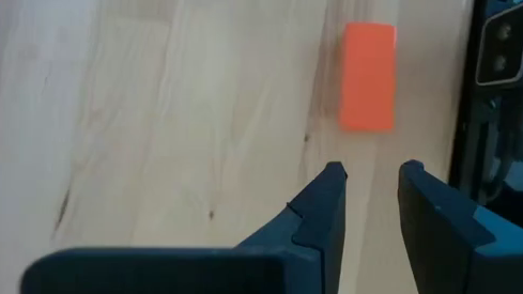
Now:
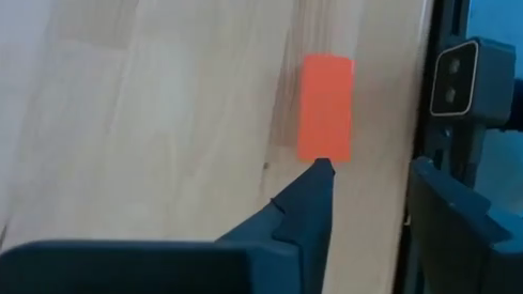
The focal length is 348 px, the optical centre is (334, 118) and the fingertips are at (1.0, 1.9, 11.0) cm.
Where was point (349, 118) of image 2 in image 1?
[392, 86]
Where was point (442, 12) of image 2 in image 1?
out of view
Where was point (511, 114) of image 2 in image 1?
out of view
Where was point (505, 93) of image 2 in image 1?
out of view
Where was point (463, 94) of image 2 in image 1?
[513, 60]
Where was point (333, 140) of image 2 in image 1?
[375, 110]
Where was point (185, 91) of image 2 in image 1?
[228, 64]
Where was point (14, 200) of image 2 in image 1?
[71, 179]
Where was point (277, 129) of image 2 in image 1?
[318, 100]
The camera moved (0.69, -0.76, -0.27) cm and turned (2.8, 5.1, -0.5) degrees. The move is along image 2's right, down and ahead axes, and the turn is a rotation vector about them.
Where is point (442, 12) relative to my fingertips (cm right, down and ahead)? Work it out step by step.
In image 1: out of view, so can't triangulate
Estimated depth ~ 25.4 cm
Right of the camera = (x - centre x) * depth / focal length = (442 - 334) * 25.4 / 348 = 7.9 cm
Down from the camera = (y - centre y) * depth / focal length = (12 - 118) * 25.4 / 348 = -7.7 cm
From the fingertips = (right, down, depth) - fingertips = (7.9, -7.7, 25.4) - (1.0, 1.9, 11.0) = (6.9, -9.6, 14.4) cm
Would the fingertips close on that exact spot? no
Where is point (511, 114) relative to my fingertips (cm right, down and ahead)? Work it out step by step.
In image 1: out of view, so can't triangulate
Estimated depth ~ 20.7 cm
Right of the camera = (x - centre x) * depth / focal length = (511 - 334) * 20.7 / 348 = 10.5 cm
Down from the camera = (y - centre y) * depth / focal length = (114 - 118) * 20.7 / 348 = -0.2 cm
From the fingertips = (right, down, depth) - fingertips = (10.5, -0.2, 20.7) - (1.0, 1.9, 11.0) = (9.5, -2.1, 9.7) cm
Would the fingertips close on that exact spot? no
